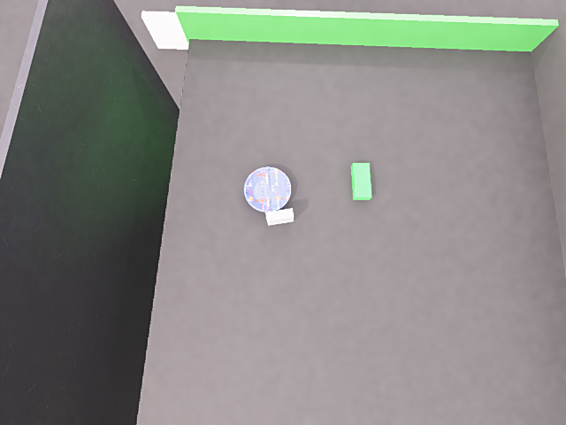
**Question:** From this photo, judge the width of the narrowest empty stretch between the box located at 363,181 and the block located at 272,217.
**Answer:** 17.9 cm

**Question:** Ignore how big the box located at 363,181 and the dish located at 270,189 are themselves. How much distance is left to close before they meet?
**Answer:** 17.5 cm

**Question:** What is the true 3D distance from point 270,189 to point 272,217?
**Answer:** 10.9 cm

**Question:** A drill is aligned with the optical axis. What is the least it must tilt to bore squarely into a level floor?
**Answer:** 13 degrees

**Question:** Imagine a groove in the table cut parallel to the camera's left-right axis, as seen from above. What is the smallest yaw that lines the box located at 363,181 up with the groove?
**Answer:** 89 degrees

